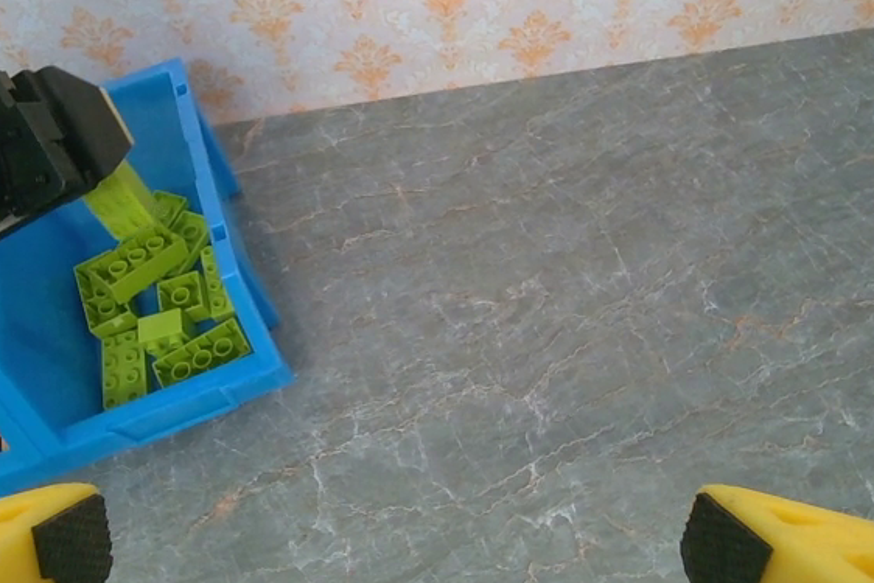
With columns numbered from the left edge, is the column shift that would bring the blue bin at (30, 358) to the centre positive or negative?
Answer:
Positive.
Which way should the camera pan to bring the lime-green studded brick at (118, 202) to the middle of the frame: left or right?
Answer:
Left.
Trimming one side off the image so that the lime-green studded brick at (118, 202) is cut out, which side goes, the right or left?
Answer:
Left.
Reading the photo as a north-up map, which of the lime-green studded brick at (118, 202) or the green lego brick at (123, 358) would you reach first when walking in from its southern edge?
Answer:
The green lego brick.
